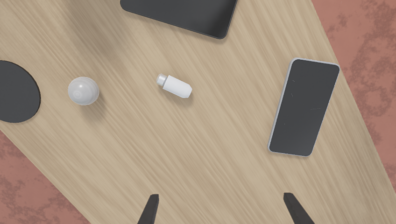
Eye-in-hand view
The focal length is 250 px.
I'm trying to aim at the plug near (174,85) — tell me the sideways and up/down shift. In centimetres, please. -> left by 4.9 cm and up by 0.2 cm
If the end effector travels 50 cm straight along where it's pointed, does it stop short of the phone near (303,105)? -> no
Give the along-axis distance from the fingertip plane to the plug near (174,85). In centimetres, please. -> approximately 24.7 cm
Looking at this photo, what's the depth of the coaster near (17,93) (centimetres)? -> approximately 38.9 cm
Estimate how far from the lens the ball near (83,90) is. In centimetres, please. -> approximately 34.9 cm
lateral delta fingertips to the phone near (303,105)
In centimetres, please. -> right by 15.2 cm
